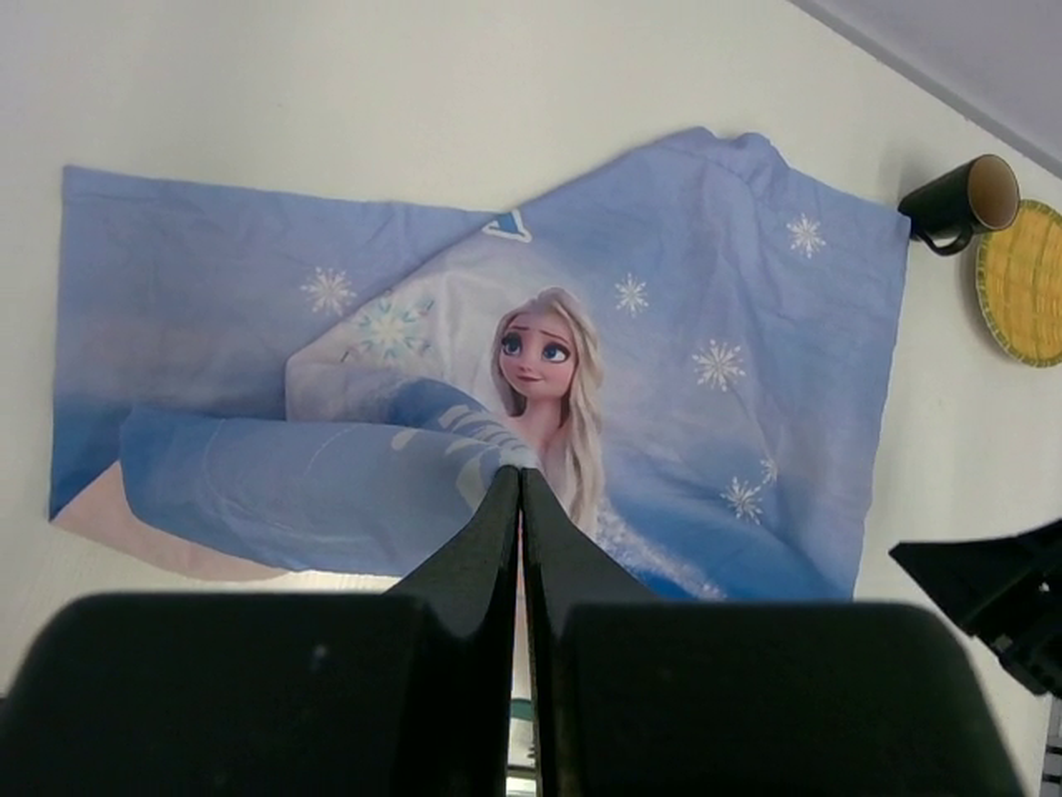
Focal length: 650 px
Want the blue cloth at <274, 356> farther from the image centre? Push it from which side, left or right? Right
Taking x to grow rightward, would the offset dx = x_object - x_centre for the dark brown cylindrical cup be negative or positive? Positive
